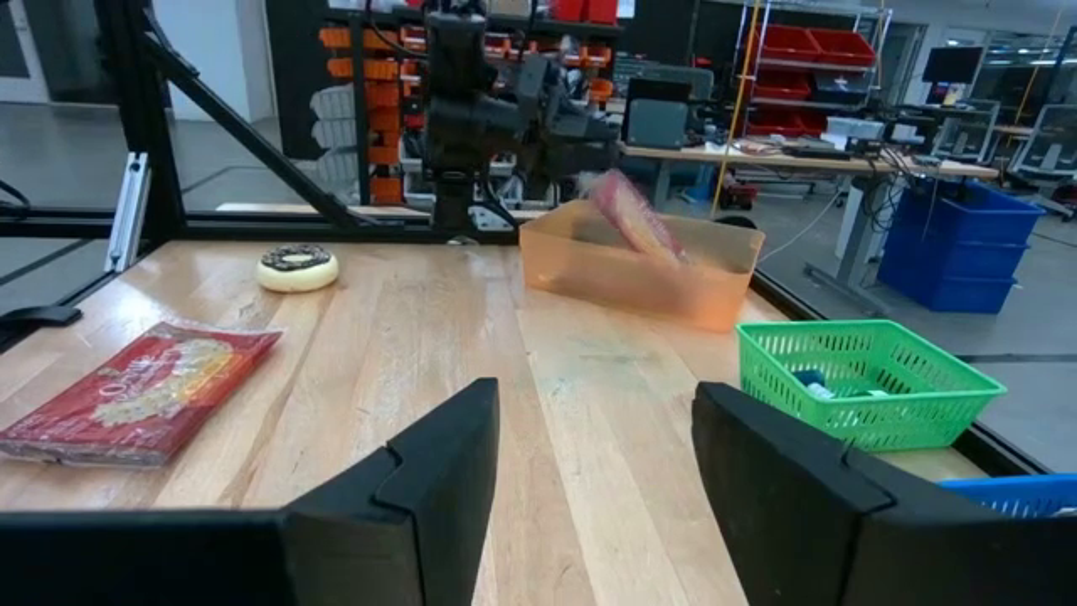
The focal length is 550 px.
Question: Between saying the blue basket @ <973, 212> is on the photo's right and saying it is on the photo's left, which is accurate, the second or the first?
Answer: The first

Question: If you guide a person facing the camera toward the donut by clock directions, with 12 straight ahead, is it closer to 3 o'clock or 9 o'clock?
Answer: 3 o'clock

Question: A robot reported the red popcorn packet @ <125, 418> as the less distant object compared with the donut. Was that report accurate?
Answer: Yes

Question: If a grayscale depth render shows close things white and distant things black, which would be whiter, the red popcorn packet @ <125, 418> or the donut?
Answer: The red popcorn packet

